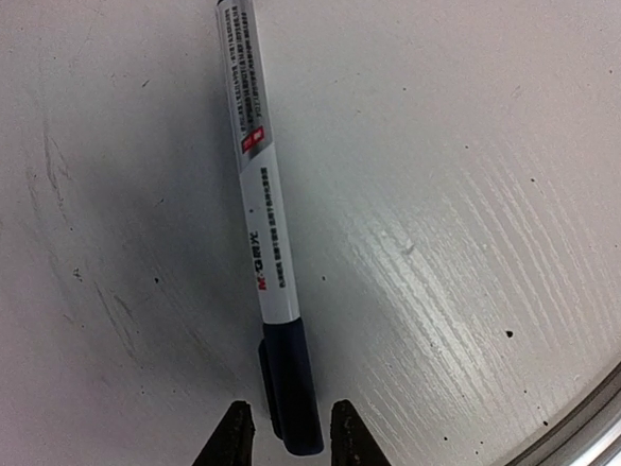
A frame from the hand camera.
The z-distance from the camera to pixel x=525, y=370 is 10.1cm.
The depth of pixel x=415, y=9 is 9.6cm.
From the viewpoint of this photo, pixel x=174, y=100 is 9.9cm away.
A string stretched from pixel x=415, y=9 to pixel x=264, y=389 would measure 12.7cm.
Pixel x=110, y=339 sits 10.2cm from the camera.
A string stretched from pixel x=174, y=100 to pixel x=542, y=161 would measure 11.7cm.
